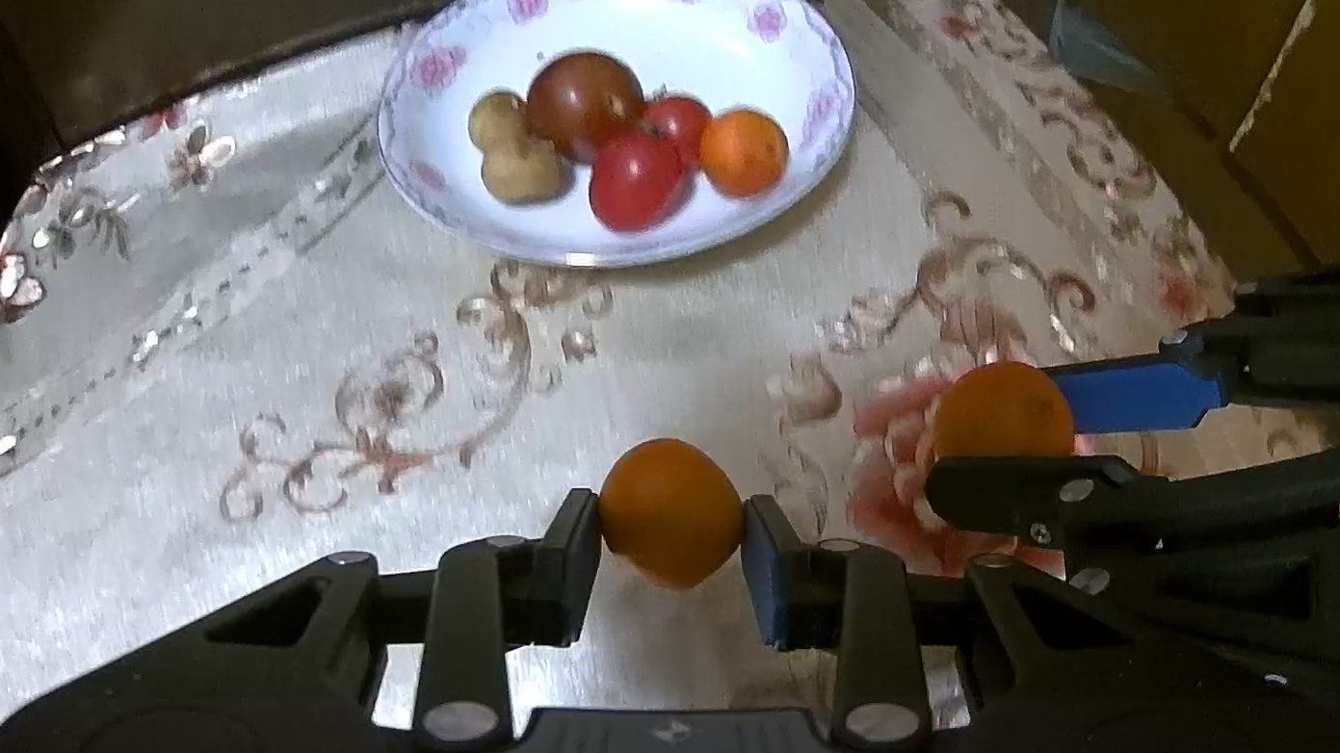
With one ping from a sonar on the camera, would it pick up the echo off the brown lumpy fruits located at x=515, y=150 after the one off the smooth round orange fruit located at x=671, y=512?

yes

Would the smooth round orange fruit located at x=671, y=512 need a longer hook than the brown lumpy fruits located at x=515, y=150 to pull it in to the camera?

no

